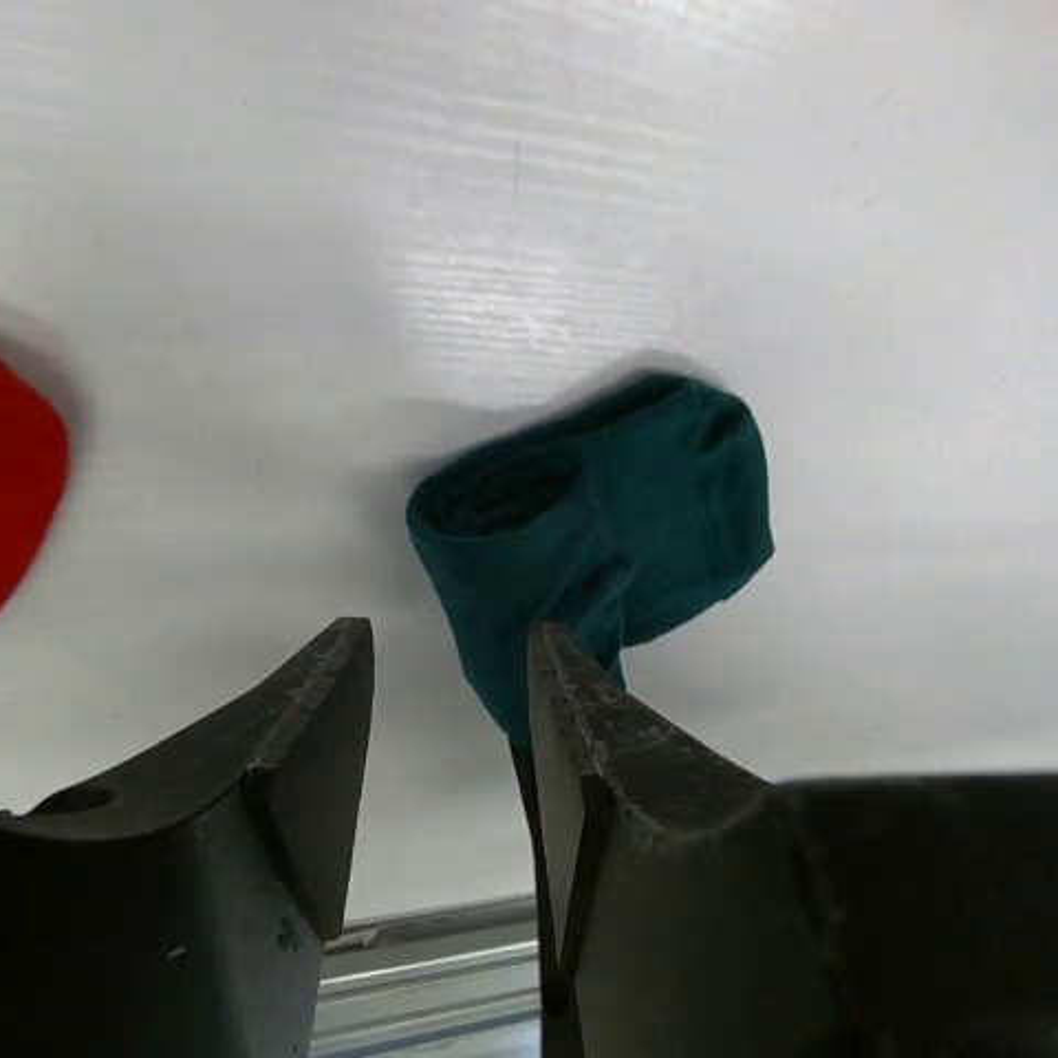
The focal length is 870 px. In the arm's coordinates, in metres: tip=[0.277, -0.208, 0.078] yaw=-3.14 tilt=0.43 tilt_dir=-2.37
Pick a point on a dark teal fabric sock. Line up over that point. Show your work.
Dark teal fabric sock: pixel (611, 519)
Where the gripper would land: (365, 453)
Error right in the image ~ 0.058 m
Error up in the image ~ -0.021 m
Image right, in the arm's axes = (cos(yaw), sin(yaw)) = (cos(-3.14), sin(-3.14)) = (-1.000, -0.002)
Image up, in the arm's axes = (-sin(yaw), cos(yaw)) = (0.002, -1.000)
Move = error right * image right + error up * image up = 0.058 * (-1.000, -0.002) + (-0.021) * (0.002, -1.000) = (-0.058, 0.021) m
Goal = tip + move = (0.277, -0.208) + (-0.058, 0.021) = (0.219, -0.187) m
Distance to move = sqrt((-0.058)**2 + 0.021**2) = 0.062 m
Lined up before moving (within 0.02 m)? 0.062 >= 0.02, so no
